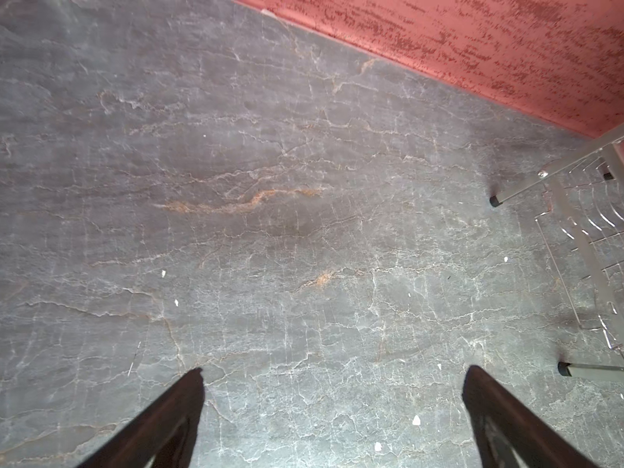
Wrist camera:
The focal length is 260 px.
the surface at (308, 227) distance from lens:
305 mm
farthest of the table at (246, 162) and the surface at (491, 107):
The surface at (491, 107)
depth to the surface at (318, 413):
254 mm
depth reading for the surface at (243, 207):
295 mm
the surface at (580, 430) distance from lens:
303 mm
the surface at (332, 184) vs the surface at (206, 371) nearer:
The surface at (206, 371)
